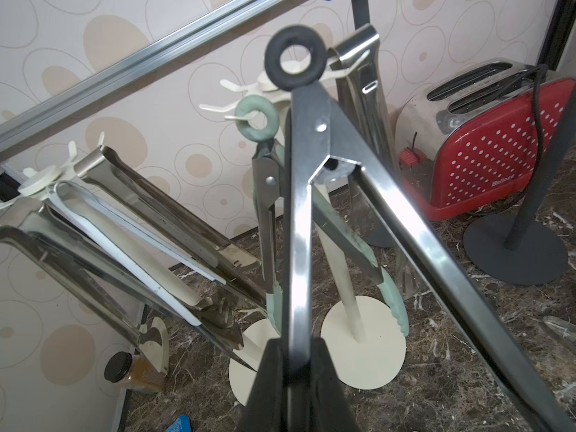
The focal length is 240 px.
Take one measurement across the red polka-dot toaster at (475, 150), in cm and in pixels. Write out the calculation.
True size ≈ 23.6 cm
Opposite edges: (450, 78), (494, 201)
Apparent size = sqrt((494 - 450)^2 + (201 - 78)^2) = 131 px
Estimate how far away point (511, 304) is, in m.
0.372
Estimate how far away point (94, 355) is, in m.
0.523
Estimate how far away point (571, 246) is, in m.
0.394
